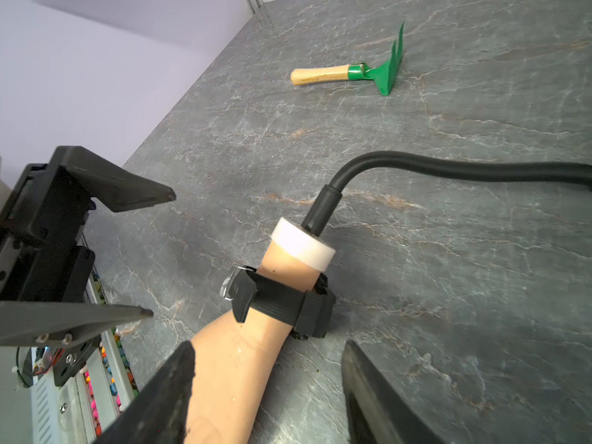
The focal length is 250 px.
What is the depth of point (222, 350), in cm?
18.2
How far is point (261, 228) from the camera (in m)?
0.294
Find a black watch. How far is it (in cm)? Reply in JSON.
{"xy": [301, 309], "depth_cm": 17.0}
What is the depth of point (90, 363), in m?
0.318
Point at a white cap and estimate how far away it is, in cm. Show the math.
Position in the image: (293, 239)
Opposite edges: (275, 228), (329, 263)
Apparent size = √((329 - 275)² + (263 - 228)²) = 64 px
Physical size ≈ 4.5 cm
Depth = focal length × physical size / apparent size = 250 × 4.5 / 64 = 17.6 cm
